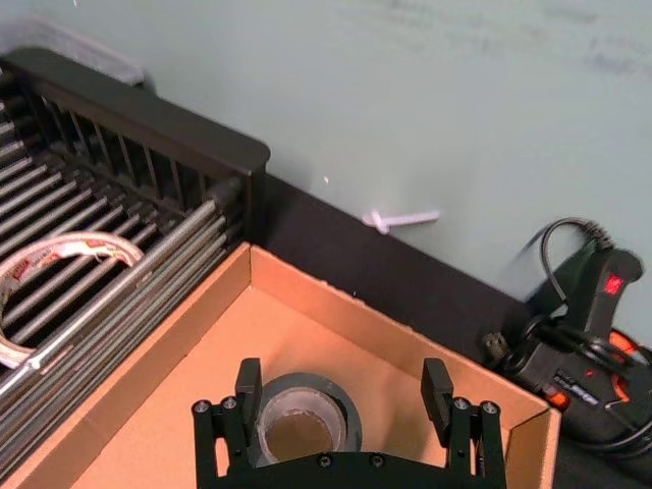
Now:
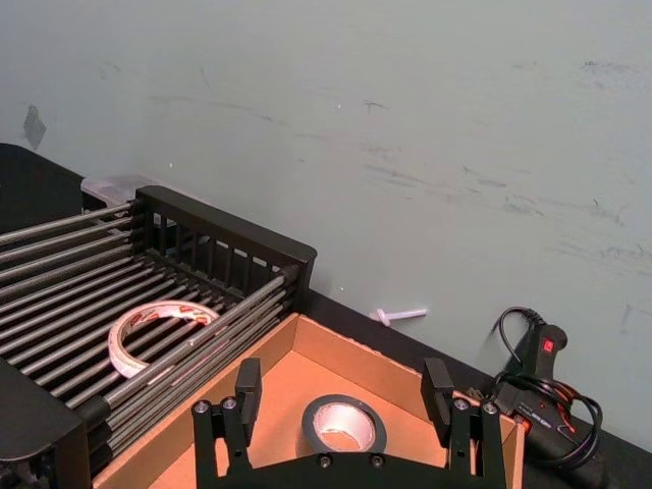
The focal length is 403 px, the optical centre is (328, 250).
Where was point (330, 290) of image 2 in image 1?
[311, 182]
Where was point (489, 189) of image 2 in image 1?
[560, 27]
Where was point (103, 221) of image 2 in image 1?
out of view
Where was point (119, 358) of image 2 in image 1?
out of view
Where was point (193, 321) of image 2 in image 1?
[109, 259]
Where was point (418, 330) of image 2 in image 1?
[425, 238]
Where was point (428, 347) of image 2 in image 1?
[438, 261]
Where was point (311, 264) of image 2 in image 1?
[260, 172]
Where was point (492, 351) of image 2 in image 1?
[524, 270]
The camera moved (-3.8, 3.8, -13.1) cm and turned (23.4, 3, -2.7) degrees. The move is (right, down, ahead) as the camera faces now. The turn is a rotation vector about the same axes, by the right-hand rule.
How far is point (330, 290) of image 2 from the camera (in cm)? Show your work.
In image 1: (311, 182)
Lens distortion: small
With the camera's turn undone = (311, 182) rotated by (-23.4, -3, 2.7) degrees = (288, 348)
Shift in y = 348 - 290 = 58 px
Pixels from centre = 348 - 250 = 98 px
Depth = (focal length × move down - pixels from centre × move ahead) / shift = (403 × 3.8 - 98 × (-13.1)) / 58 = (1531.4 - (-1283.8)) / 58 = 2815.2 / 58 = 48.5 cm
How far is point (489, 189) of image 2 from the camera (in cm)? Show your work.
In image 1: (560, 27)
Lens distortion: small
With the camera's turn undone = (560, 27) rotated by (-23.4, -3, 2.7) degrees = (513, 222)
Shift in y = 222 - 189 = 33 px
Pixels from centre = 222 - 250 = -28 px
Depth = (focal length × move down - pixels from centre × move ahead) / shift = (403 × 3.8 - (-28) × (-13.1)) / 33 = (1531.4 - 366.8) / 33 = 1164.6 / 33 = 35.3 cm
